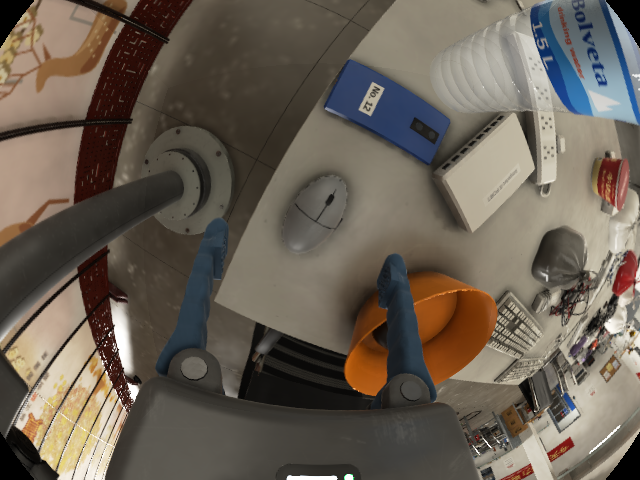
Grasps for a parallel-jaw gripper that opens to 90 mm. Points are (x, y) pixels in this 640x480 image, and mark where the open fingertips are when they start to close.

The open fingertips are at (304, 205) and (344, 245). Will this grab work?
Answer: No

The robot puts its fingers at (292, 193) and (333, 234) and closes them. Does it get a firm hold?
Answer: Yes

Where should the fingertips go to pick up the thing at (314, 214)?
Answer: [[289, 190], [337, 236]]

